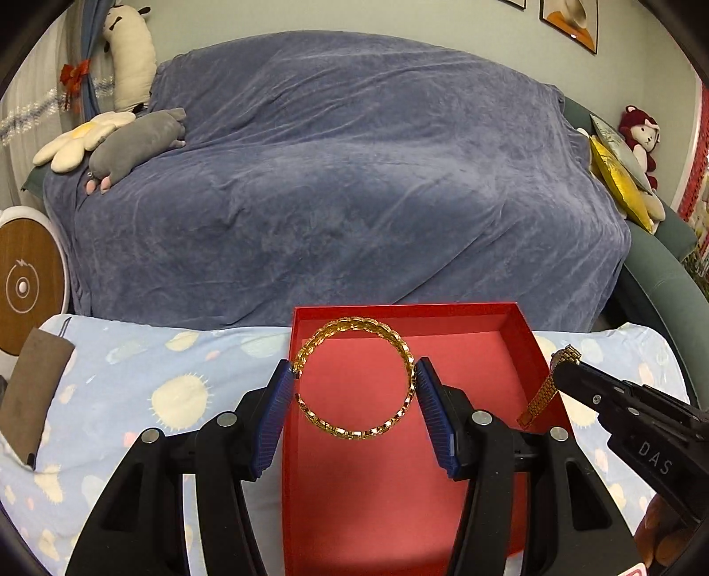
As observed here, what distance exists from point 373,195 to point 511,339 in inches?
18.10

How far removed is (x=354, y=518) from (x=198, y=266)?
727mm

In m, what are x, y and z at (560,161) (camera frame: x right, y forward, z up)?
(0.867, 0.814, 0.580)

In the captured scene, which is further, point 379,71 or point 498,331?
point 379,71

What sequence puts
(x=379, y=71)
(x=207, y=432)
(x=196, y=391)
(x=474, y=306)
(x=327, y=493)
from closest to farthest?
(x=207, y=432) < (x=327, y=493) < (x=196, y=391) < (x=474, y=306) < (x=379, y=71)

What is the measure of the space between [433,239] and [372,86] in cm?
64.2

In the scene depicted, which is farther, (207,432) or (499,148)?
(499,148)

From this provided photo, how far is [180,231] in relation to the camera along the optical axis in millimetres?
610

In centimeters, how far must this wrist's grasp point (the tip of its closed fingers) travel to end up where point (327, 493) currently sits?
13.2

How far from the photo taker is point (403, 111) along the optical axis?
0.799 m

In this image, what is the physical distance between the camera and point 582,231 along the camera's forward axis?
65.3 centimetres

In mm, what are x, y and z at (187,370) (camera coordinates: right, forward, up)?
(-173, 236, -74)

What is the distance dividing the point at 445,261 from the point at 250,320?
1.878 feet

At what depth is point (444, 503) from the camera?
6.77 inches

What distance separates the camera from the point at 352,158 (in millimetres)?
666

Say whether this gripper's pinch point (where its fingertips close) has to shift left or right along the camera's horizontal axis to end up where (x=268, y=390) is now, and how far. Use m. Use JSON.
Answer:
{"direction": "left", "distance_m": 0.032}

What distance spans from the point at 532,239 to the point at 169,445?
84.7cm

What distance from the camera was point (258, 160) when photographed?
26.49 inches

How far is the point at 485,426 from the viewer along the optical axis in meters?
0.070

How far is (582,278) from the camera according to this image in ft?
2.329

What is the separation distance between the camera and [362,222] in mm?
631

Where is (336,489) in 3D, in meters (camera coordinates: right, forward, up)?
(-0.016, 0.181, -0.154)

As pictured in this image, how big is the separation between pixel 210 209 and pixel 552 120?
147.3 cm

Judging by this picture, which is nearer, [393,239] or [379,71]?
[393,239]

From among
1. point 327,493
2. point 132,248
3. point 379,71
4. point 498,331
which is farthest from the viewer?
point 379,71

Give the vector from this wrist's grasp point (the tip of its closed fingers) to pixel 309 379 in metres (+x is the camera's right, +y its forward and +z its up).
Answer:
(-0.044, 0.121, -0.043)

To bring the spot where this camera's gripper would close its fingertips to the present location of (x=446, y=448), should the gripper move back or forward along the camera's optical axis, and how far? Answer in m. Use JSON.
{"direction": "back", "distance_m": 0.059}
